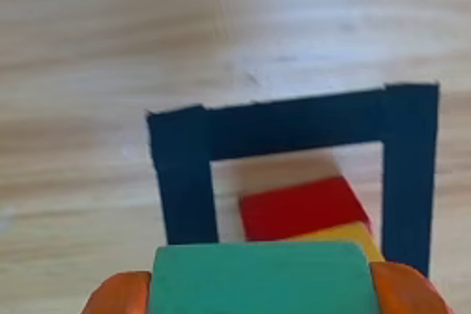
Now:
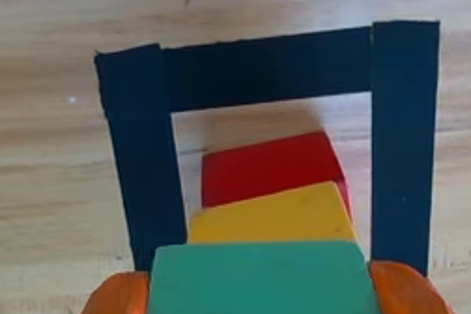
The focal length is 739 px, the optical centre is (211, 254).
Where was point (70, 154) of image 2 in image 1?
[121, 199]
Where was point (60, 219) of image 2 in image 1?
[109, 255]
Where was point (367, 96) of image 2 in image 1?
[379, 145]
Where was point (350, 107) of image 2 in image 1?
[365, 155]
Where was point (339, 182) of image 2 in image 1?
[365, 223]
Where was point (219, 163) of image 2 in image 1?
[252, 205]
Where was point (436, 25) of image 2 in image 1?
[436, 86]
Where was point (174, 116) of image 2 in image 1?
[213, 164]
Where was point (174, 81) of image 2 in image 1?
[214, 135]
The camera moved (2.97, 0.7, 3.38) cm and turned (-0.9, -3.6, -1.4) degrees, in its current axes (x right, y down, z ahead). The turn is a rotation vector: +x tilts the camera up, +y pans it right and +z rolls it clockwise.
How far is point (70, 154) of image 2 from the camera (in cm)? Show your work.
In image 1: (121, 199)
Lens distortion: small
With the camera's turn undone = (121, 199) rotated by (0.9, 3.6, 1.4) degrees = (169, 186)
Shift in x = 169 - 70 = 99 px
Pixels from centre = 169 - 211 = -42 px
Depth = (focal length * move right - pixels from centre * move ahead) / shift = (739 * 2.97 - (-42) * 3.38) / 99 = (2194.83 - (-141.96)) / 99 = 2336.79 / 99 = 23.6 cm
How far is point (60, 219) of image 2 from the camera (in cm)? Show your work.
In image 1: (109, 255)
Lens distortion: small
With the camera's turn undone = (109, 255) rotated by (0.9, 3.6, 1.4) degrees = (156, 242)
Shift in x = 156 - 60 = 96 px
Pixels from centre = 156 - 211 = -55 px
Depth = (focal length * move right - pixels from centre * move ahead) / shift = (739 * 2.97 - (-55) * 3.38) / 96 = (2194.83 - (-185.9)) / 96 = 2380.73 / 96 = 24.8 cm
